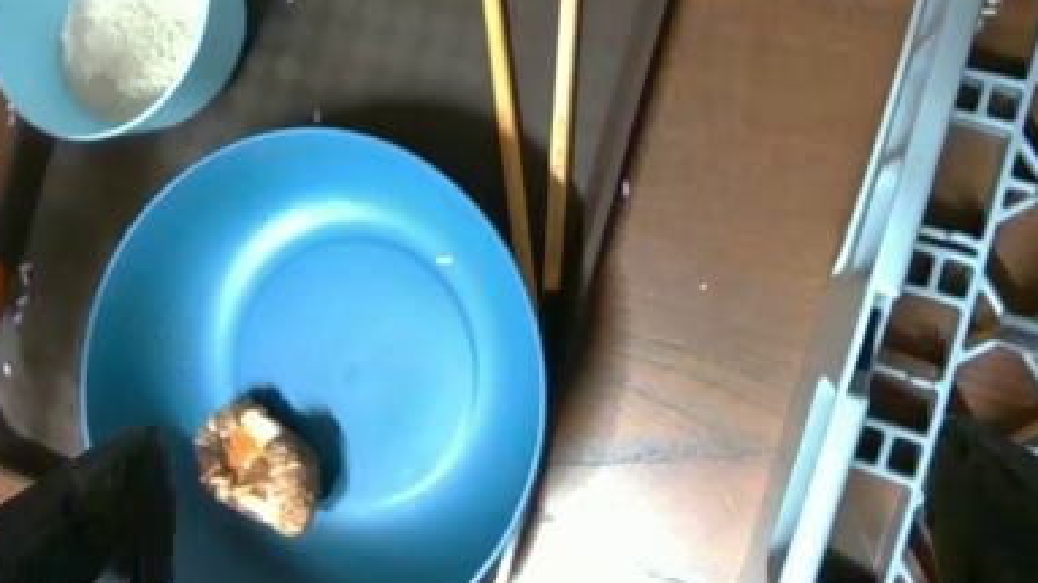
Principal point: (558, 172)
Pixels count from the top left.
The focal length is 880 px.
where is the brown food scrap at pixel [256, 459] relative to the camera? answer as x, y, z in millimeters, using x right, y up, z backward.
(-127, -121, -369)
